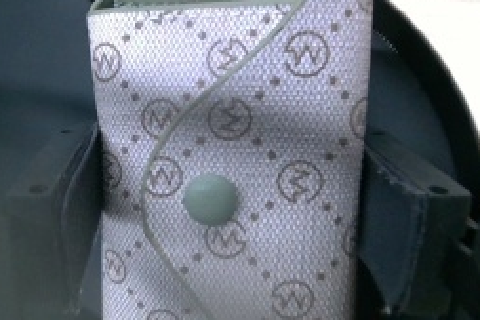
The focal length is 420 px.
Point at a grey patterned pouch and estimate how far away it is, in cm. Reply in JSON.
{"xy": [235, 172], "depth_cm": 7.7}
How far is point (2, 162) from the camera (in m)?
0.184
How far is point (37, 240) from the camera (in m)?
0.067
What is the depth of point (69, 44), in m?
0.170
